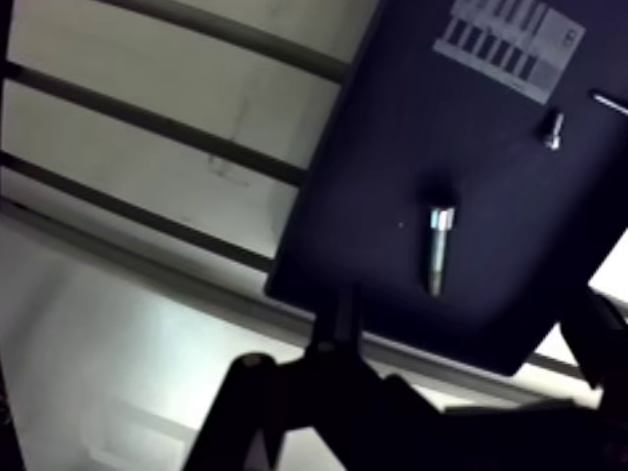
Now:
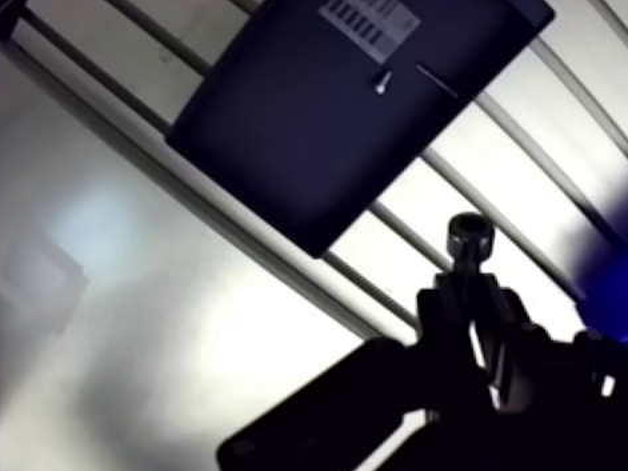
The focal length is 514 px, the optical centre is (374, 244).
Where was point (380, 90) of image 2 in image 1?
[554, 144]
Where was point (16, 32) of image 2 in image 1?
[4, 187]
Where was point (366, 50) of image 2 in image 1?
[518, 89]
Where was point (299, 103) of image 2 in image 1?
[440, 187]
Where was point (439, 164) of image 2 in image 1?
out of view
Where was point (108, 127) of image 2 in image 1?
[174, 277]
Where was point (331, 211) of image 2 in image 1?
[511, 308]
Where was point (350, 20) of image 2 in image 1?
[484, 51]
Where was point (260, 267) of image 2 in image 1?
[431, 389]
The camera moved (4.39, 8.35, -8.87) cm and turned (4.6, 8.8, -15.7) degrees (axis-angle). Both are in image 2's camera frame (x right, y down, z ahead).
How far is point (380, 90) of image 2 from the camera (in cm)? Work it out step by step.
Match in image 1: (554, 144)
Lens distortion: too large to triangulate
Depth ≈ 29.1 cm
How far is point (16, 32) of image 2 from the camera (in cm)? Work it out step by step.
Match in image 1: (4, 187)
Lens distortion: too large to triangulate
Depth ≈ 28.4 cm
